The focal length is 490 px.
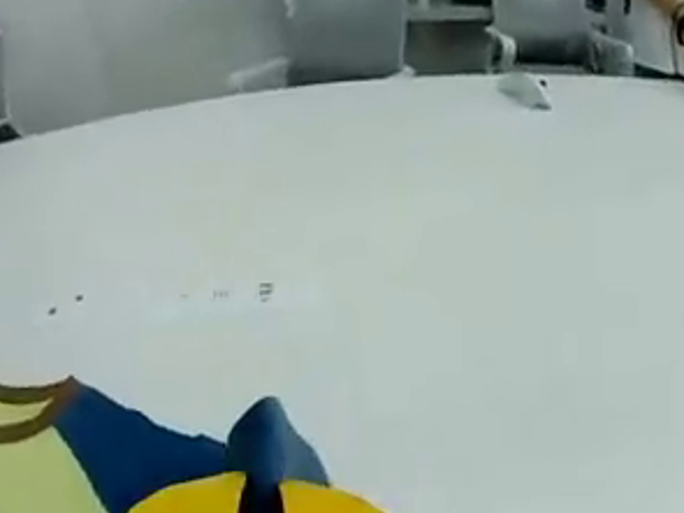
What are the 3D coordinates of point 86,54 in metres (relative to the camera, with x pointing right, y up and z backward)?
(-1.329, 1.104, -2.206)

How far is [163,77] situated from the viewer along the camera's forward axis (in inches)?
94.60

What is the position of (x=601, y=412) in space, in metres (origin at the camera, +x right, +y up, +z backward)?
(0.200, -0.114, -0.319)

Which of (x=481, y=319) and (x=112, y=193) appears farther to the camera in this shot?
(x=112, y=193)

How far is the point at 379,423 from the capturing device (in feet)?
1.095

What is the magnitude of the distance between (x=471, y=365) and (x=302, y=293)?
0.552 ft

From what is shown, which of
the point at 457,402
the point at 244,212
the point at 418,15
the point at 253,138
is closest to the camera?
the point at 457,402

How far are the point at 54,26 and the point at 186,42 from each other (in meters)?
0.738

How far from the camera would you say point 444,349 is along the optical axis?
0.384 m

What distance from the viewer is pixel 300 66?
177.1cm

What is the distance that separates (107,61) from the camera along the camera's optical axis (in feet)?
7.437

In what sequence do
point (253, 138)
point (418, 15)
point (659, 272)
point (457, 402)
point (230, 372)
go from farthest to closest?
1. point (418, 15)
2. point (253, 138)
3. point (659, 272)
4. point (230, 372)
5. point (457, 402)

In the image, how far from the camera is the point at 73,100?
7.599 ft

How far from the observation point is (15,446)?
0.306 m

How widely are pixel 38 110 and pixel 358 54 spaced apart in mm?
1844

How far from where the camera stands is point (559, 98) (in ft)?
2.654

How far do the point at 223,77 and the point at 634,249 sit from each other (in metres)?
2.397

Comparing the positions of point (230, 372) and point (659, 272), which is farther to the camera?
point (659, 272)

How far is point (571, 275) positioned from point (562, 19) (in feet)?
5.990

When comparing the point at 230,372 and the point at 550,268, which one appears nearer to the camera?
the point at 230,372

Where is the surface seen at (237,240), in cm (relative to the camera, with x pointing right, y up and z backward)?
(-11.3, 1.8, -52.5)

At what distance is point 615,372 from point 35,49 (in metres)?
2.781

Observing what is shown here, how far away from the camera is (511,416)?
32.7 cm
